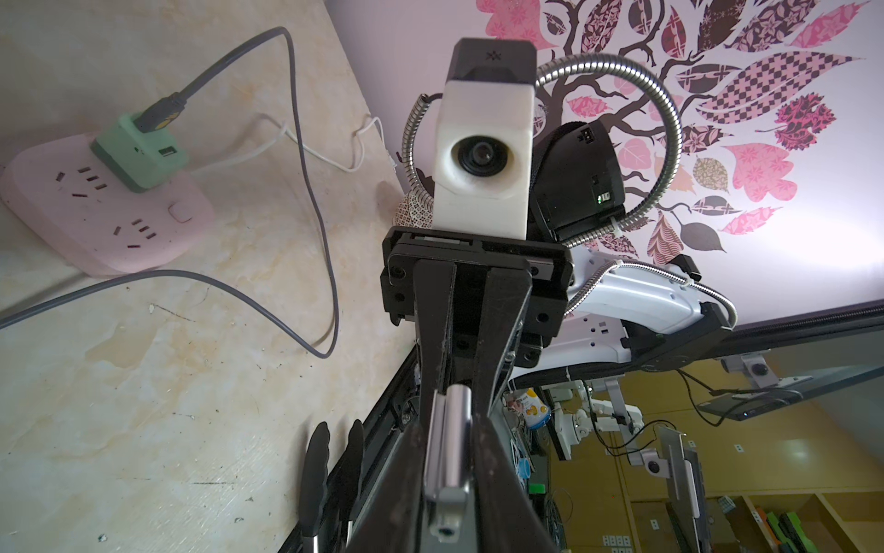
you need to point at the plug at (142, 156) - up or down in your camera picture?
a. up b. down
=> a. up
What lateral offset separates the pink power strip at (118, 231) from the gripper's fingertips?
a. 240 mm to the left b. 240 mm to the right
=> a. 240 mm to the left
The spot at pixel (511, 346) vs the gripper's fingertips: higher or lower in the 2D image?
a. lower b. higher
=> b. higher
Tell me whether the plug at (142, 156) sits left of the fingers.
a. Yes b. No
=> a. Yes
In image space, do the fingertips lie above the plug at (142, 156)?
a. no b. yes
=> a. no
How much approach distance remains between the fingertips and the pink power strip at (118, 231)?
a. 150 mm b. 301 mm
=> a. 150 mm
